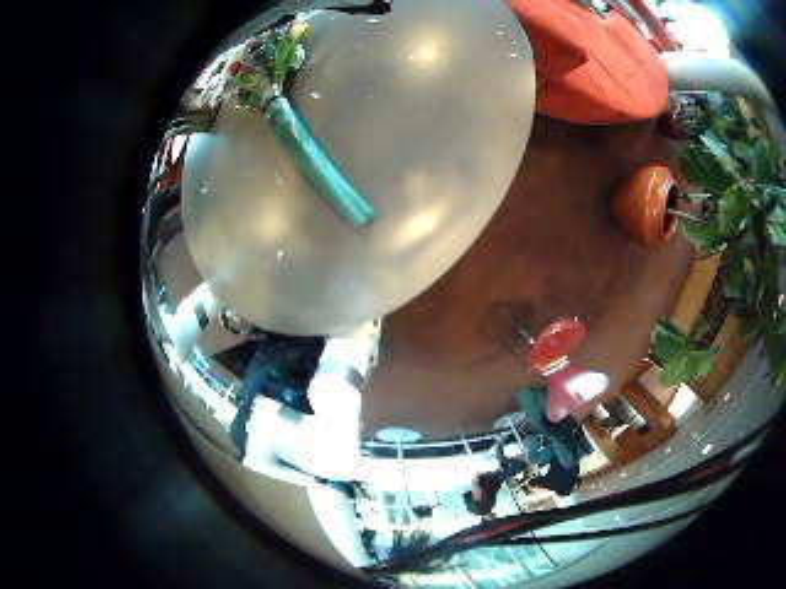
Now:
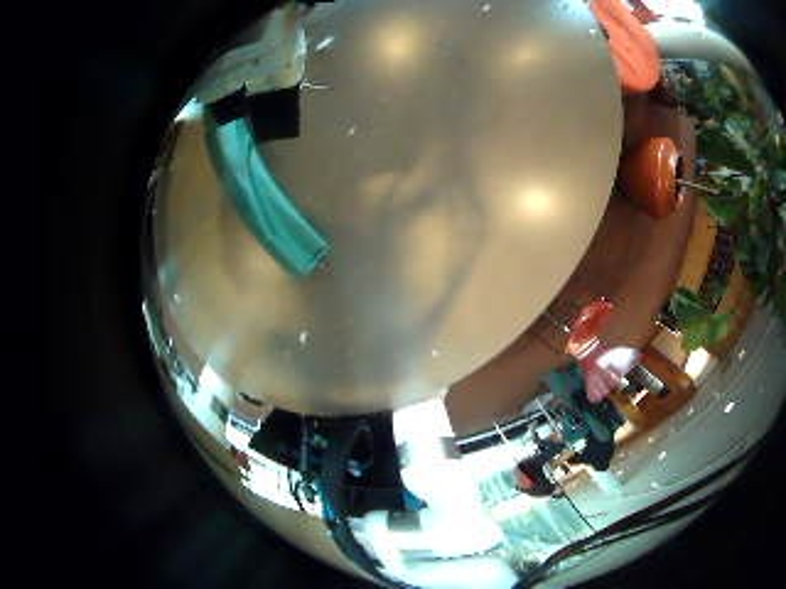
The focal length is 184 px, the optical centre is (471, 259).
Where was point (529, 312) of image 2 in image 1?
[427, 273]
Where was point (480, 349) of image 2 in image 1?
[388, 294]
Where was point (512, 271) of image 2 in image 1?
[408, 235]
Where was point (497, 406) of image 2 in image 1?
[465, 415]
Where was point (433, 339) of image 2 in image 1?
[354, 273]
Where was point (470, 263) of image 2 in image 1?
[378, 223]
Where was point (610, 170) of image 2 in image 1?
[507, 172]
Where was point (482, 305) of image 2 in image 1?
[387, 255]
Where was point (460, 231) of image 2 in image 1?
[373, 202]
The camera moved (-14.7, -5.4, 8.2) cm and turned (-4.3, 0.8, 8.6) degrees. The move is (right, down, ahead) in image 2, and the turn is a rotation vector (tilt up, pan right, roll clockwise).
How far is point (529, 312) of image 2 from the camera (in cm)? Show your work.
Same point in image 1: (427, 273)
Lens distortion: small
Corrected for the turn = (427, 273) rotated by (4.3, -0.8, -8.6) degrees = (426, 266)
Disparity in x = 426 - 529 = -103 px
Pixels from centre = 426 - 471 = -45 px
Depth = (focal length * move right - pixels from centre * move ahead) / disparity = (184 * (-14.7) - (-45) * 8.2) / (-103) = (-2704.8 - (-369)) / (-103) = -2335.8 / (-103) = 22.7 cm
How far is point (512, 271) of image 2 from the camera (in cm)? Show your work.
Same point in image 1: (408, 235)
Lens distortion: small
Corrected for the turn = (408, 235) rotated by (4.3, -0.8, -8.6) degrees = (400, 231)
Disparity in x = 400 - 512 = -112 px
Pixels from centre = 400 - 471 = -71 px
Depth = (focal length * move right - pixels from centre * move ahead) / disparity = (184 * (-14.7) - (-71) * 8.2) / (-112) = (-2704.8 - (-582.2)) / (-112) = -2122.6 / (-112) = 19.0 cm
